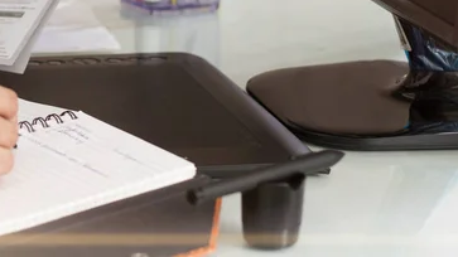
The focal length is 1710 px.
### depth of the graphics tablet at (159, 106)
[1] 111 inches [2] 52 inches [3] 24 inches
2

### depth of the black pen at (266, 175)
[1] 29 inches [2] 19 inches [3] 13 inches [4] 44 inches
4

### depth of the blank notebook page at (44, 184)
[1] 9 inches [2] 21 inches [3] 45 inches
3

